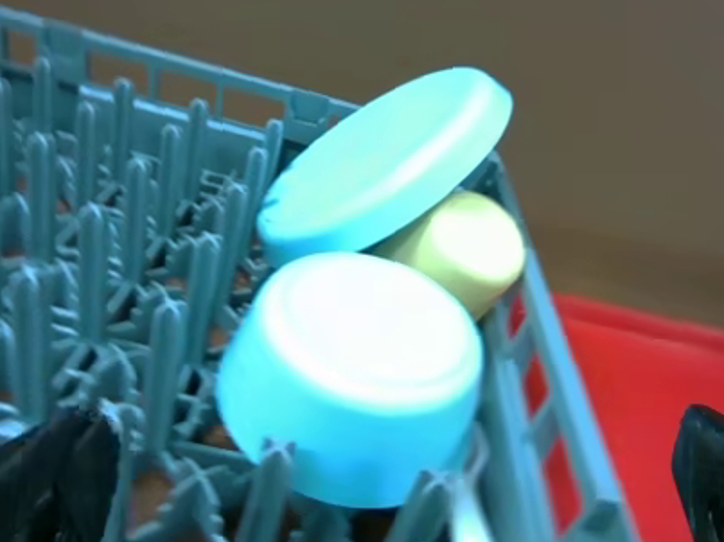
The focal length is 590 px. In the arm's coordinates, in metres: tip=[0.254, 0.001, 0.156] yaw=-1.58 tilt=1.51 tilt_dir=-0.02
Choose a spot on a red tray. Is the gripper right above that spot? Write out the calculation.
Red tray: at (660, 365)
Going straight down, the gripper lands: below the image
Gap right in the image ≈ 0.240 m
Gap up in the image ≈ 0.250 m
Image right, in the arm's axes = (cos(yaw), sin(yaw)) = (cos(-1.58), sin(-1.58)) = (-0.009, -1.000)
Image up, in the arm's axes = (-sin(yaw), cos(yaw)) = (1.000, -0.009)
Move = gap right × image right + gap up × image up = 0.240 × (-0.009, -1.000) + 0.250 × (1.000, -0.009) = (0.248, -0.242) m
New position = tip + move = (0.254, 0.001) + (0.248, -0.242) = (0.502, -0.241) m
Distance to move = √(0.248² + (-0.242)²) = 0.347 m
Lined up (within 0.02 m)? 0.347 ≥ 0.02, so no
